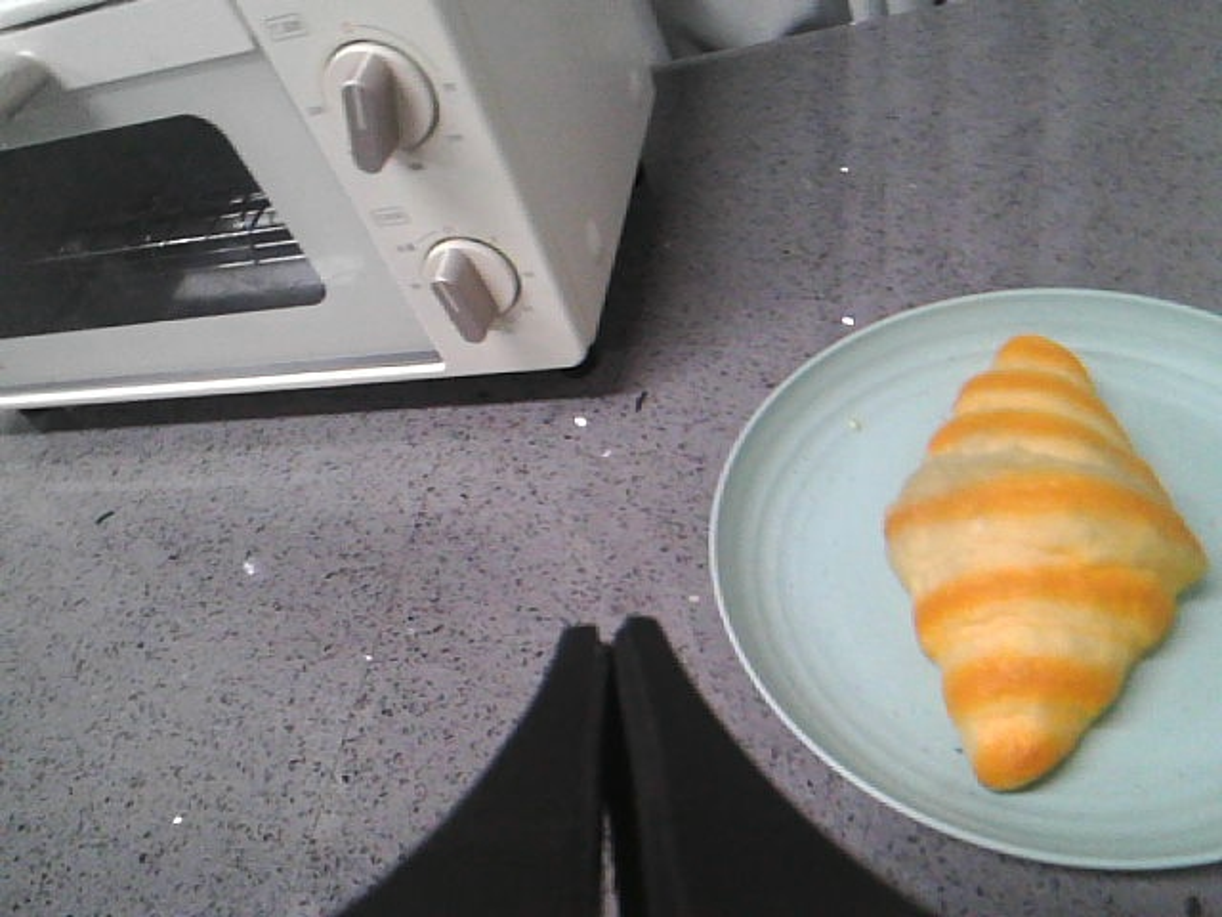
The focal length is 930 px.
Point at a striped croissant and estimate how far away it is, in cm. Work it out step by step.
Pixel: (1037, 549)
Endpoints: (938, 430), (1115, 700)
Span in pixels = sqrt((1115 - 938)^2 + (700 - 430)^2) = 323 px
Real span: about 9.3 cm
Depth = focal length * real span / span in pixels = 930 * 9.3 / 323 = 26.8 cm
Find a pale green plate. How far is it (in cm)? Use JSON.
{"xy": [800, 574], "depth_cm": 31.7}
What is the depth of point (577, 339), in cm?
37.2
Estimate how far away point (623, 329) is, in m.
0.43
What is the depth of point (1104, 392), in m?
0.33
